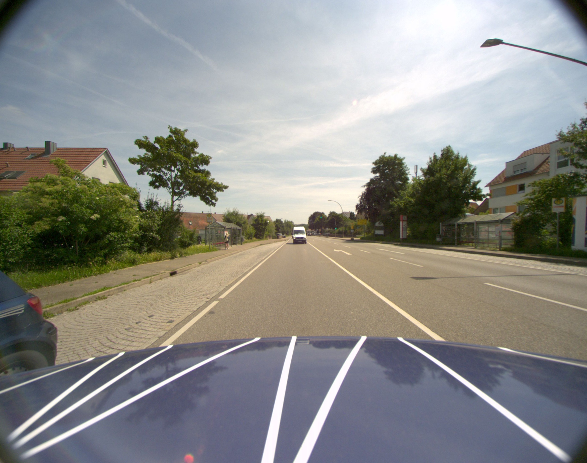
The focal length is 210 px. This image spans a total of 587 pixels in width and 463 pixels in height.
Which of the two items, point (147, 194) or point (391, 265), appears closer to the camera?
point (391, 265)

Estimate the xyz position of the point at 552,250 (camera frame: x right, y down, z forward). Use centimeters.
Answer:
(1534, 101, 1225)

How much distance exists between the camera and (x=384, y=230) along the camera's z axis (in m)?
35.9

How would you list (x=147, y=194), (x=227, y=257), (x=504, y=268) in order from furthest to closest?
(x=227, y=257)
(x=147, y=194)
(x=504, y=268)

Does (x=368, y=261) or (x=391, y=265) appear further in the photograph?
(x=368, y=261)

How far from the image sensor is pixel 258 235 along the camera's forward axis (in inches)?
1669

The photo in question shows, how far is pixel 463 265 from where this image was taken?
9.69 meters

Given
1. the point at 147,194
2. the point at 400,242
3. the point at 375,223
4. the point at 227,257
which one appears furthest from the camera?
the point at 375,223

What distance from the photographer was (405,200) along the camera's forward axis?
25393mm

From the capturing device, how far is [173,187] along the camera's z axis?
43.7 feet

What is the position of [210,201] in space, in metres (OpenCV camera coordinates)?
(-5.93, -2.31, 14.61)

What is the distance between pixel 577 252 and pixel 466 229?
12.5m

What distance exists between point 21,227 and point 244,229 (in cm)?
2409

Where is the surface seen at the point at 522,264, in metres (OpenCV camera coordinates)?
(11.20, 1.49, 10.16)

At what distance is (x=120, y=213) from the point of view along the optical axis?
318 inches

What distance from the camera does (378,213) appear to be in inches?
1456

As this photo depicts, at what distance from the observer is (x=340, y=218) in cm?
7737

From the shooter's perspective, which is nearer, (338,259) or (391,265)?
(391,265)

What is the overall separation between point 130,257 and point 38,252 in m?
2.93

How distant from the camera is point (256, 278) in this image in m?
7.91

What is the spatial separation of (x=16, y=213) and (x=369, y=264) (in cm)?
1266

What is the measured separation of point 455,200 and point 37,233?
28.2 metres

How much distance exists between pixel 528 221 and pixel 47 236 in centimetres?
2460
